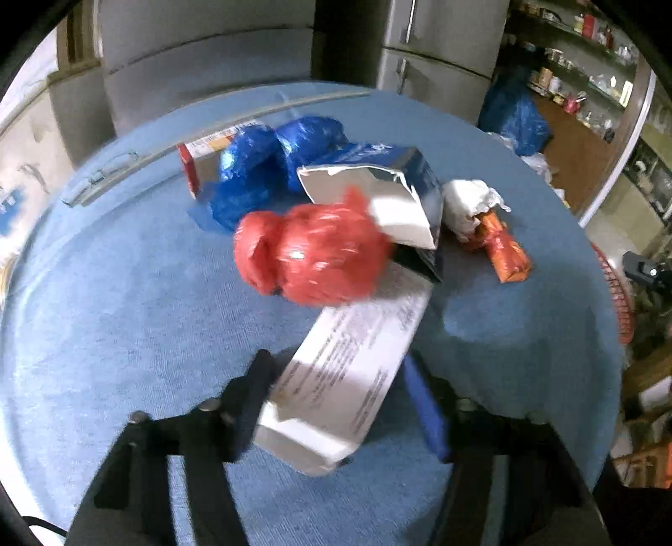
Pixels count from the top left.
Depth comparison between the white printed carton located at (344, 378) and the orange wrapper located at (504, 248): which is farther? the orange wrapper
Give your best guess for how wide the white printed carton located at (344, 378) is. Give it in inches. about 1.7 in
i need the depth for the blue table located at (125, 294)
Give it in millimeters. about 137 mm
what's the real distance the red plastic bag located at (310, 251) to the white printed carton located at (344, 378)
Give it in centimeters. about 5.5 cm
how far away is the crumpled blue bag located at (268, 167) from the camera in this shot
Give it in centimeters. about 16.0 cm
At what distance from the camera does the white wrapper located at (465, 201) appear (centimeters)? about 15.5 cm
